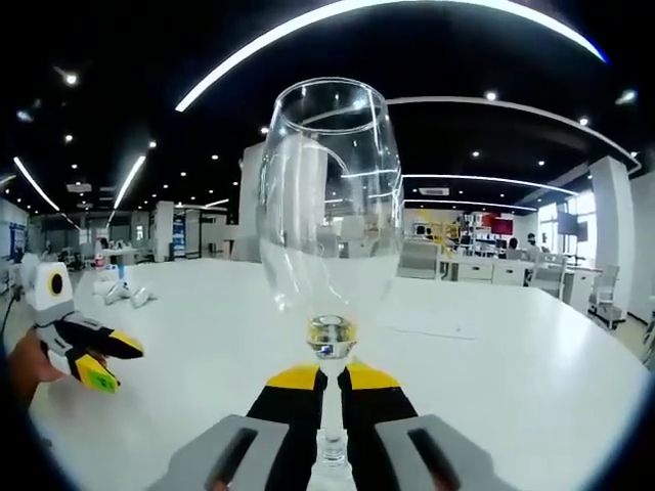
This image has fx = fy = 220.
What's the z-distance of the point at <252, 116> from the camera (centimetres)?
Around 250.7 cm.
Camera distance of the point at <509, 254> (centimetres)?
Around 246.5 cm.
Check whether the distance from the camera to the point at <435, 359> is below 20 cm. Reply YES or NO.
NO.
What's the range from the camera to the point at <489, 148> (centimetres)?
Around 266.0 cm.
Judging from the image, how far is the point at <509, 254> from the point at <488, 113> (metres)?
Around 2.094 m.
